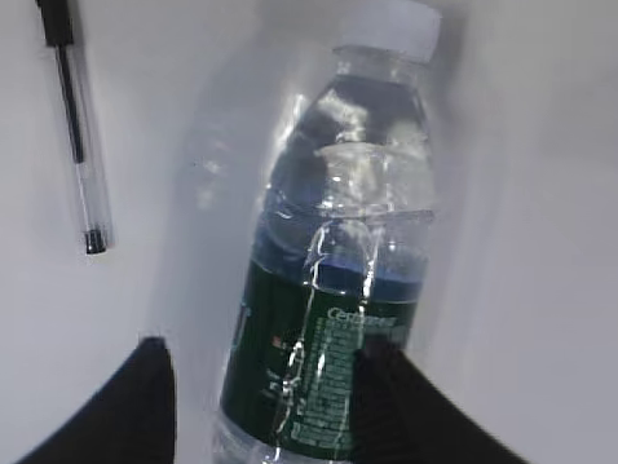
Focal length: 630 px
Give the horizontal offset in the image from the fingertips to the bottle. [millimetres] -> Right by 26 millimeters.
Tell me whether the jaws would still fall short of the bottle once pushed 30 millimeters along their axis. Return a boolean. -> True
